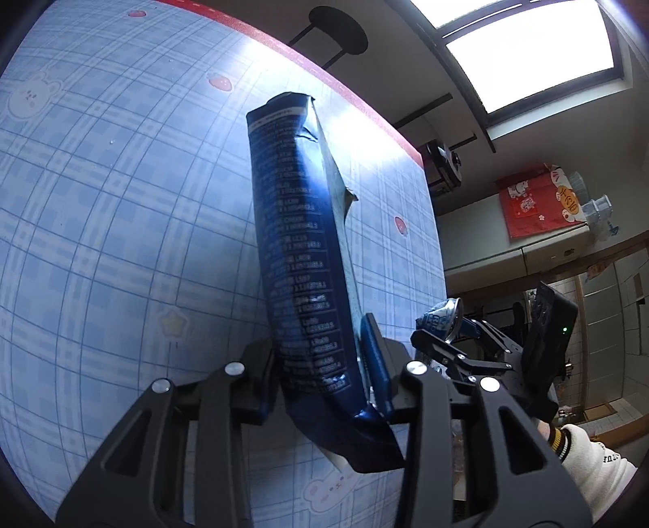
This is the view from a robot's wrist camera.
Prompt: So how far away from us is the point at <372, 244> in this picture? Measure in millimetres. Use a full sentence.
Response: Relative to the camera, the point at <372, 244> sits at a depth of 261 mm.

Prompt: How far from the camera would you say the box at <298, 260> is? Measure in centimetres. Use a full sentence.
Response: The box at <298, 260> appears at a camera distance of 8.5 cm.

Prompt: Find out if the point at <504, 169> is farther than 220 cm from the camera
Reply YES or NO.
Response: NO

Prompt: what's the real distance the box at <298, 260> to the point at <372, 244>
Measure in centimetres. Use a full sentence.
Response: The box at <298, 260> and the point at <372, 244> sit about 18.7 cm from each other.

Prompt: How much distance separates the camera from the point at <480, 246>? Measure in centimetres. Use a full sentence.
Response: The camera sees the point at <480, 246> at a depth of 138.5 cm.

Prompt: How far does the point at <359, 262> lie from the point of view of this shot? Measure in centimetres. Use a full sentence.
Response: The distance from the camera to the point at <359, 262> is 23.9 cm.

